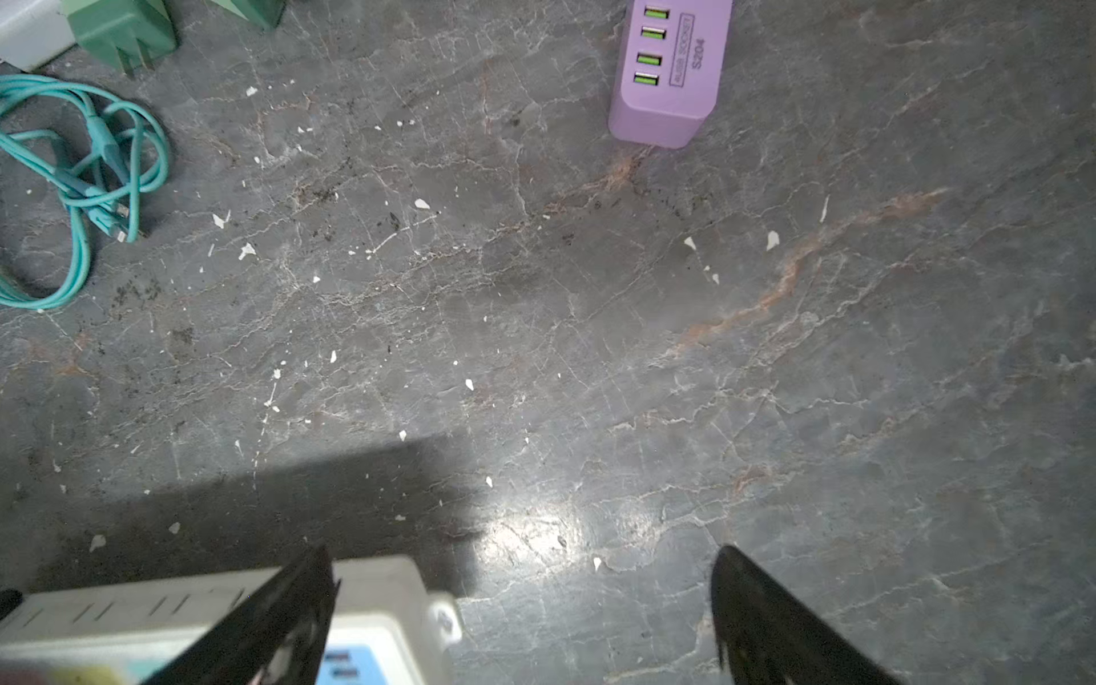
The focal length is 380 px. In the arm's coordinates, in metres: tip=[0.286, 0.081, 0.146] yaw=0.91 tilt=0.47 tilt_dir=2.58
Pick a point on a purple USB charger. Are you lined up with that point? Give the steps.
Purple USB charger: at (667, 77)
Where the gripper would land: (533, 431)
Gap right in the picture ≈ 0.068 m
Gap up in the picture ≈ 0.175 m
Picture right, in the arm's axes = (cos(yaw), sin(yaw)) = (cos(0.91), sin(0.91)) = (0.614, 0.790)
Picture up, in the arm's axes = (-sin(yaw), cos(yaw)) = (-0.790, 0.614)
Move = gap right · picture right + gap up · picture up = 0.068 · (0.614, 0.790) + 0.175 · (-0.790, 0.614) = (-0.096, 0.161) m
Target = tip + move = (0.286, 0.081) + (-0.096, 0.161) = (0.190, 0.242) m
Distance to move = √((-0.096)² + 0.161²) = 0.187 m
Lined up (within 0.02 m)? 0.187 ≥ 0.02, so no
